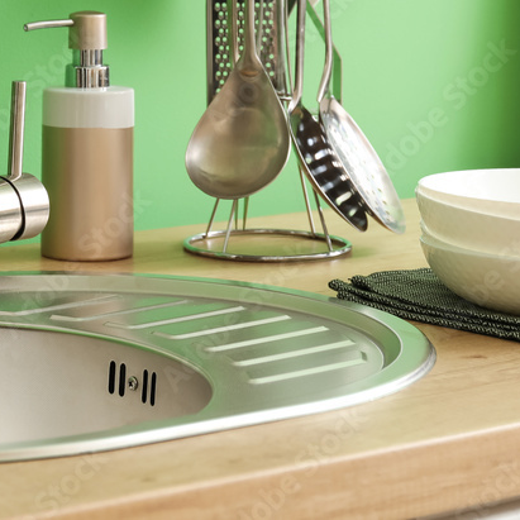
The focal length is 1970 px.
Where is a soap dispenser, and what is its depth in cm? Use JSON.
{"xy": [87, 152], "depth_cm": 136.8}
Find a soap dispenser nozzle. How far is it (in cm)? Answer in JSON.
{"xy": [84, 47], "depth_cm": 137.2}
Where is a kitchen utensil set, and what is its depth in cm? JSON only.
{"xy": [260, 80], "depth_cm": 139.0}
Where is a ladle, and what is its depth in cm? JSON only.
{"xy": [247, 94], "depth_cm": 139.0}
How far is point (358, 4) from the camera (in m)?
1.63
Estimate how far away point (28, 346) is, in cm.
123.6
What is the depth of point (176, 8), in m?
1.53
